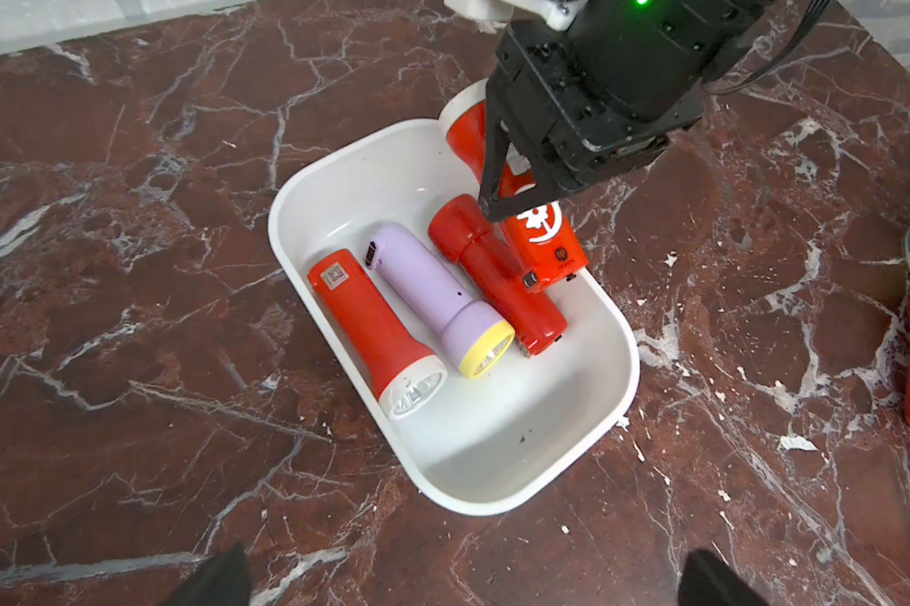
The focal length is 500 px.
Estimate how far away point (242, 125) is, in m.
0.43
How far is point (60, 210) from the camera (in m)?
0.38
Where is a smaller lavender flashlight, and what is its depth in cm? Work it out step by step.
Pixel: (468, 324)
Opposite edges: (372, 235), (496, 359)
Size in the image = sqrt((496 - 372)**2 + (359 - 235)**2) = 175 px
Physical size ~ 12.2 cm
Depth = focal length * physical size / size in the image = 500 * 12.2 / 175 = 34.9 cm
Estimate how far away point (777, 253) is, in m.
0.44
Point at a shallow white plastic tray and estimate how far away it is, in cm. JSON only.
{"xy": [497, 434], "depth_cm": 34.3}
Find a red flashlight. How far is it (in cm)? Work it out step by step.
Pixel: (463, 235)
Opposite edges: (443, 206), (548, 346)
Size in the image = sqrt((548 - 443)**2 + (346 - 206)**2) = 175 px
Physical size ~ 12.1 cm
Depth = focal length * physical size / size in the image = 500 * 12.1 / 175 = 34.6 cm
